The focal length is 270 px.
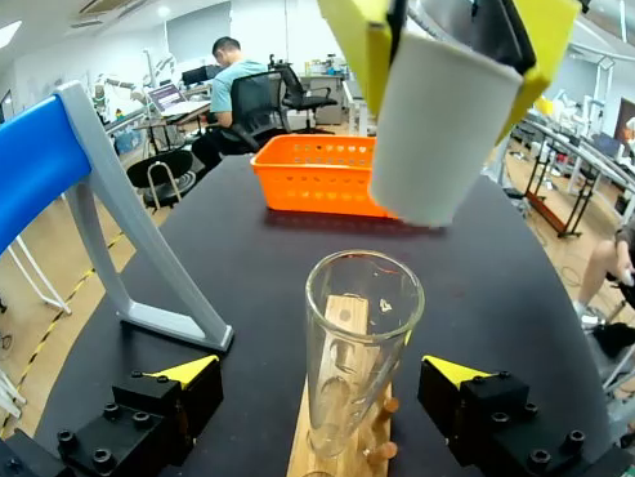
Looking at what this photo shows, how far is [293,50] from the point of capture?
161.62 inches

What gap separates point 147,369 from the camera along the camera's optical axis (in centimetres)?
22.6

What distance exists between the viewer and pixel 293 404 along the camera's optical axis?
20.9cm

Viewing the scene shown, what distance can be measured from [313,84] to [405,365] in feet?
12.661

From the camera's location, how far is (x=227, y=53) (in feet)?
4.619

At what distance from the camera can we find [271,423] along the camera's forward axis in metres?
0.194

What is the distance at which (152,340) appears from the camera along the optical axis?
10.05 inches

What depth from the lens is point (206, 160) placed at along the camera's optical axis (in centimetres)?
181.0

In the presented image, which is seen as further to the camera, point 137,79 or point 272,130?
point 137,79

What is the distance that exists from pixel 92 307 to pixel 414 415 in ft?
5.949

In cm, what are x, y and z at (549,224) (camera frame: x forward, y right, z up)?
(175.4, 201.9, 17.0)

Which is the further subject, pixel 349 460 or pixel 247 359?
pixel 247 359

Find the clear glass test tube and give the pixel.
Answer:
(360, 326)

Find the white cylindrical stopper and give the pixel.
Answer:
(434, 119)

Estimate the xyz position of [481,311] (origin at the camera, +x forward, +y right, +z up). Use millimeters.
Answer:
(278, 197, -84)

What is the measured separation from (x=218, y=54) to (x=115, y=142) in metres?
3.507

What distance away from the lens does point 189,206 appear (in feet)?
1.576

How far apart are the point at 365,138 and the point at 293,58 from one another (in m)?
4.879

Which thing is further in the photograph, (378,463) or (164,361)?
(164,361)
